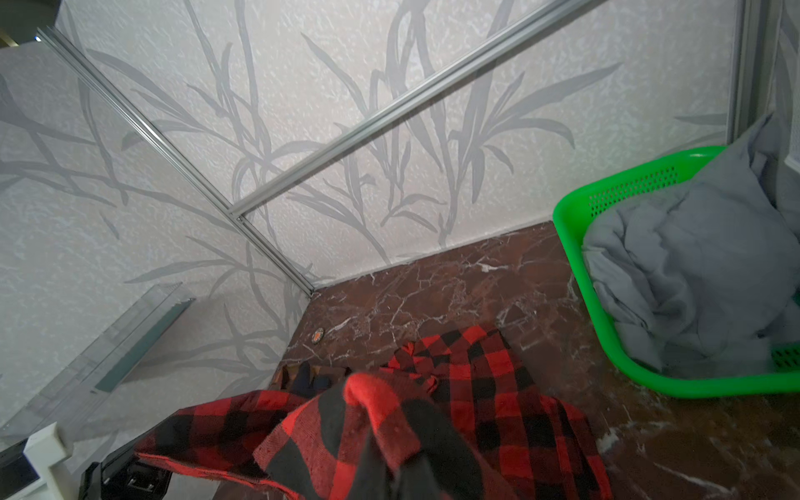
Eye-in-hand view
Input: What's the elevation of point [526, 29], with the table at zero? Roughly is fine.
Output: 377 millimeters
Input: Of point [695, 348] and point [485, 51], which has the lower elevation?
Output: Point [695, 348]
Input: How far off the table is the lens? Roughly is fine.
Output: 495 millimeters
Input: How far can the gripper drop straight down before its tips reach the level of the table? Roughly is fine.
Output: 413 millimeters
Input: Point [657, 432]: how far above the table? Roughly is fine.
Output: 0 millimeters
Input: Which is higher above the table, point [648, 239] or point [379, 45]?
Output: Point [379, 45]
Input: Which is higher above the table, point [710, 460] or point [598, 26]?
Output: Point [598, 26]
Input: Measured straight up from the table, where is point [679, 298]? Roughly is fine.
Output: 48 millimeters
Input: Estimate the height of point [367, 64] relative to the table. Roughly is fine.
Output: 476 millimeters
